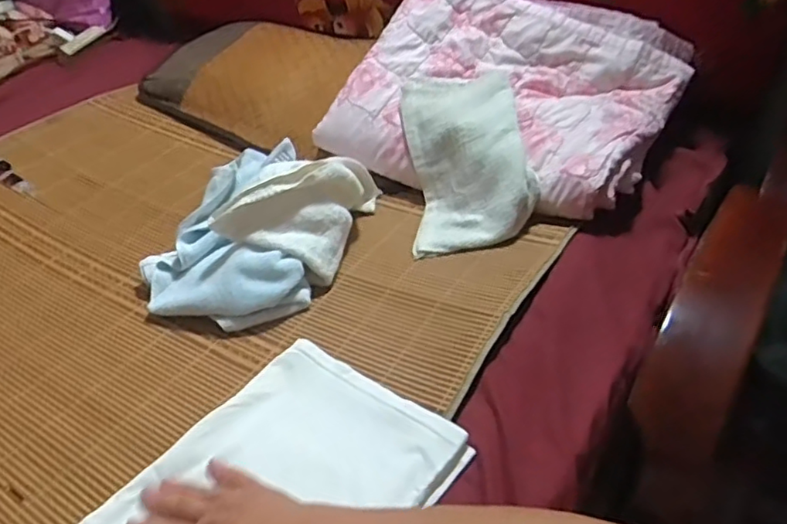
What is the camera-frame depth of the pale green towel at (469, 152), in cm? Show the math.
Opposite edges: (459, 80), (479, 249)
Physical size across the view ≈ 23.5 cm
Apparent size = √((479 − 459)² + (249 − 80)²) = 170 px
Focal length ≈ 620 px
Distance = focal length × physical size ÷ apparent size = 620 × 23.5 ÷ 170 = 85.7 cm
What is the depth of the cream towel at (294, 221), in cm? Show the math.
Opposite edges: (214, 214), (335, 276)
Physical size across the view ≈ 17.8 cm
Apparent size = √((335 − 214)² + (276 − 214)²) = 136 px
Distance = focal length × physical size ÷ apparent size = 620 × 17.8 ÷ 136 = 81.1 cm
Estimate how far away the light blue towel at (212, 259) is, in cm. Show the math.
Opposite edges: (243, 151), (243, 330)
Physical size across the view ≈ 23.3 cm
Apparent size = 330 − 151 = 179 px
Distance = focal length × physical size ÷ apparent size = 620 × 23.3 ÷ 179 = 80.7 cm
